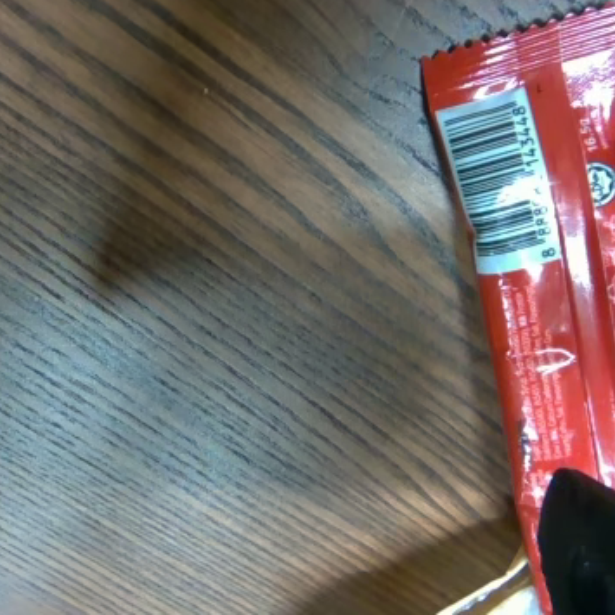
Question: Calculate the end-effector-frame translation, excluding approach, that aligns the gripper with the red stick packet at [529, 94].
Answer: Right: 0.055 metres; up: 0.062 metres

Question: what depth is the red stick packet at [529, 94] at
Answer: Approx. 0.102 metres

